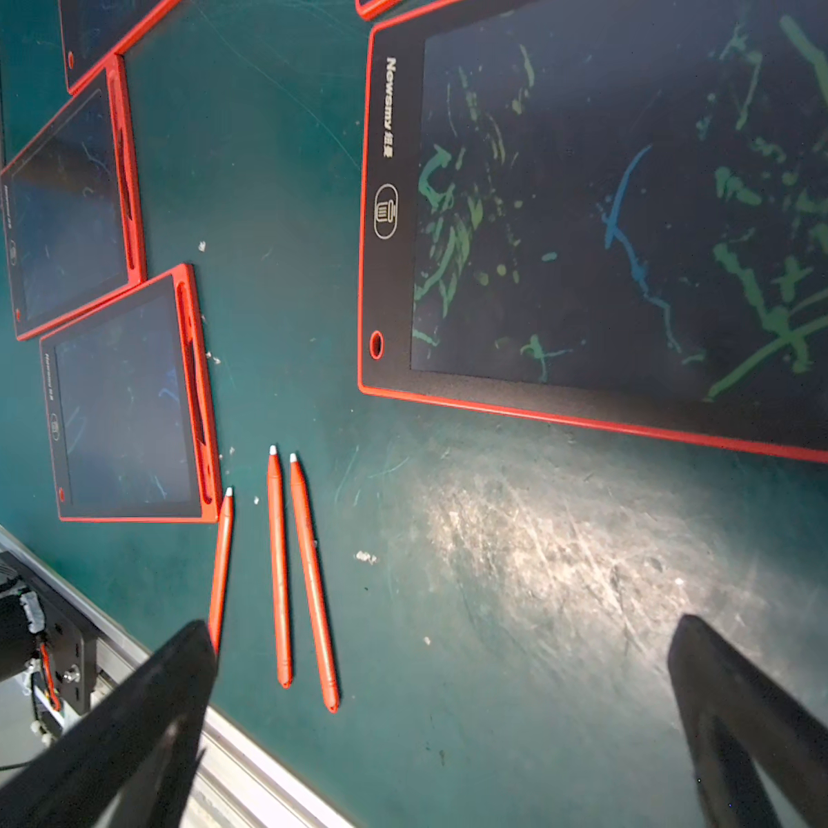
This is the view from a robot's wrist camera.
Query: With a tolerance of 0.049 m, is the gripper pointed at the stylus at x=299, y=478?
Result: No
Query: With a tolerance of 0.05 m, is the gripper pointed at the writing tablet at x=731, y=225?
Result: No
Query: How far ahead of the fingertips is the writing tablet at x=731, y=225, measured along the gripper's pointing direction?
Result: 0.077 m
Query: Would a 0.083 m advance of the TCP along its approach vector fall short of the stylus at x=299, y=478?
Result: Yes
